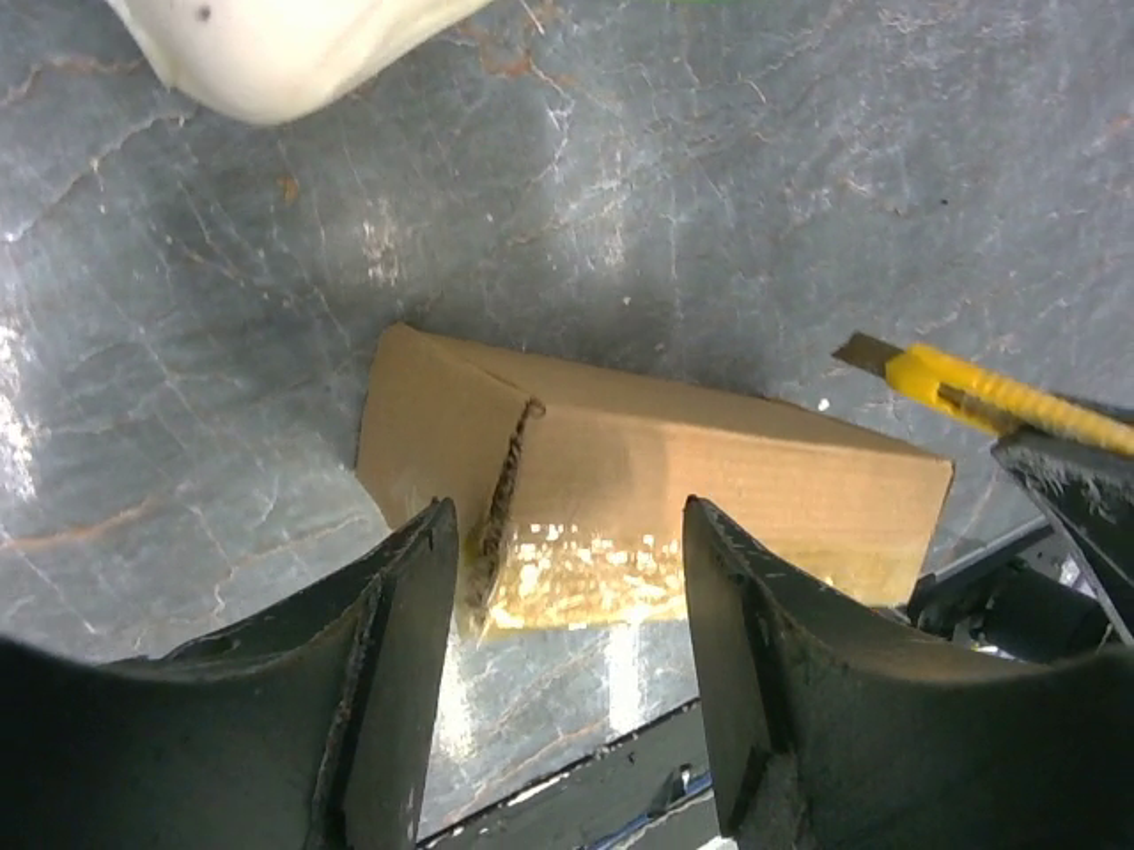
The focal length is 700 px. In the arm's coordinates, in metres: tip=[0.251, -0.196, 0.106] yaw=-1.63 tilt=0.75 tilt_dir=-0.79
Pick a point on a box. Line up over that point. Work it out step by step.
Box: pixel (569, 464)
Going straight down, the gripper lands at: (561, 512)
Gap right in the picture: about 0.002 m
Gap up in the picture: about 0.010 m
Picture right, in the arm's axes = (cos(yaw), sin(yaw)) = (cos(-1.63), sin(-1.63)) = (-0.059, -0.998)
Picture up, in the arm's axes = (-sin(yaw), cos(yaw)) = (0.998, -0.059)
Move = gap right * picture right + gap up * picture up = 0.002 * (-0.059, -0.998) + 0.010 * (0.998, -0.059) = (0.010, -0.003) m
Target = tip + move = (0.251, -0.196) + (0.010, -0.003) = (0.261, -0.199) m
Length of the move = sqrt(0.010^2 + (-0.003)^2) = 0.010 m
Lined up before moving (within 0.02 m)? 0.010 < 0.02, so yes
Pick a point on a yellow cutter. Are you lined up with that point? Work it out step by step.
Yellow cutter: pixel (963, 390)
Going straight down, the gripper lands at: (561, 512)
Gap right in the picture: about 0.144 m
Gap up in the picture: about 0.006 m
Picture right, in the arm's axes = (cos(yaw), sin(yaw)) = (cos(-1.63), sin(-1.63)) = (-0.059, -0.998)
Picture up, in the arm's axes = (-sin(yaw), cos(yaw)) = (0.998, -0.059)
Move = gap right * picture right + gap up * picture up = 0.144 * (-0.059, -0.998) + 0.006 * (0.998, -0.059) = (-0.003, -0.144) m
Target = tip + move = (0.251, -0.196) + (-0.003, -0.144) = (0.248, -0.340) m
Length of the move = sqrt((-0.003)^2 + (-0.144)^2) = 0.144 m
Lined up (within 0.02 m)? 0.144 >= 0.02, so no
